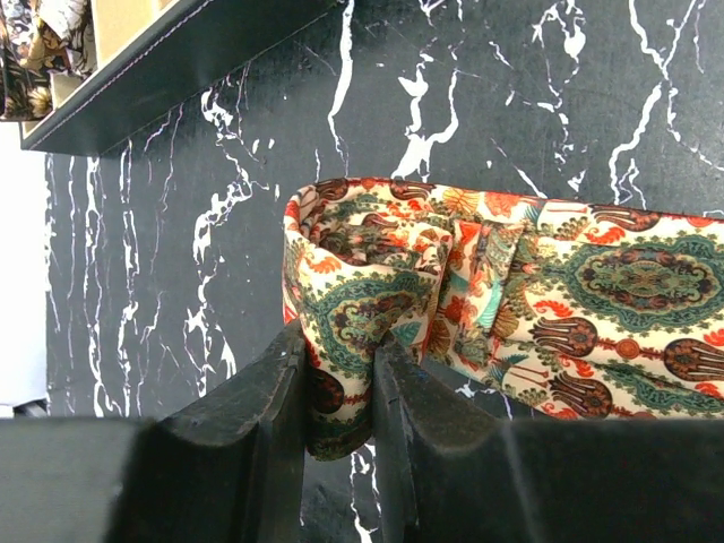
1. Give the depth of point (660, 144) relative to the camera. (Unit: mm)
138 mm.
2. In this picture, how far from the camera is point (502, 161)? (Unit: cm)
16.6 cm.
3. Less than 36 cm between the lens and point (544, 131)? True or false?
True.
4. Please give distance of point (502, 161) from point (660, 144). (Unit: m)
0.046 m.
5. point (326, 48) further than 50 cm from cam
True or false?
False.
